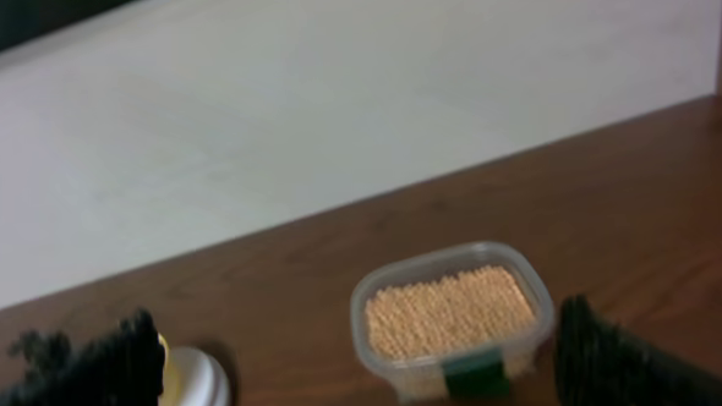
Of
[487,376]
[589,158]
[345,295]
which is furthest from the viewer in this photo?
[589,158]

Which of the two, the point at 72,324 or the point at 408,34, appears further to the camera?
the point at 72,324

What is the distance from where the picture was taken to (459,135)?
624 millimetres

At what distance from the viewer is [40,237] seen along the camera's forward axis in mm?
634

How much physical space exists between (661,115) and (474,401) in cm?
56.4

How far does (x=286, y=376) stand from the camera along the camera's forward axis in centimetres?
40.3

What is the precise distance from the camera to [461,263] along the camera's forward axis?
38.2 cm

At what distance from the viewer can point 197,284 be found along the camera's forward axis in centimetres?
59.6

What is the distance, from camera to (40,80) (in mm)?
520

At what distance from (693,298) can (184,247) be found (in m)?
0.67

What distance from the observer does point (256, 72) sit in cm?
54.4

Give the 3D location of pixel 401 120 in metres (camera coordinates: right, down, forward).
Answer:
(0.061, -0.124, 0.601)

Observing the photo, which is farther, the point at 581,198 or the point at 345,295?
the point at 581,198

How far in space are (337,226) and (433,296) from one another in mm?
271

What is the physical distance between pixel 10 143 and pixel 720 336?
852mm

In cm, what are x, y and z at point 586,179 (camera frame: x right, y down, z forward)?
(30.8, -3.2, 54.8)

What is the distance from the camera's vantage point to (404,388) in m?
0.32

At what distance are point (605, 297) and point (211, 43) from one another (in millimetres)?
545

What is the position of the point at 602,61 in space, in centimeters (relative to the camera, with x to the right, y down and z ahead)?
(35.7, -20.9, 59.4)

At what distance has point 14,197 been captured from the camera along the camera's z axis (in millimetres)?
595

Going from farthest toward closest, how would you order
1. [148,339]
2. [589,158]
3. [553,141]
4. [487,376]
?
[553,141]
[589,158]
[487,376]
[148,339]

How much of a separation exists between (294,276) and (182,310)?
170mm

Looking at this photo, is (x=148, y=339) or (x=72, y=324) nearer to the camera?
(x=148, y=339)
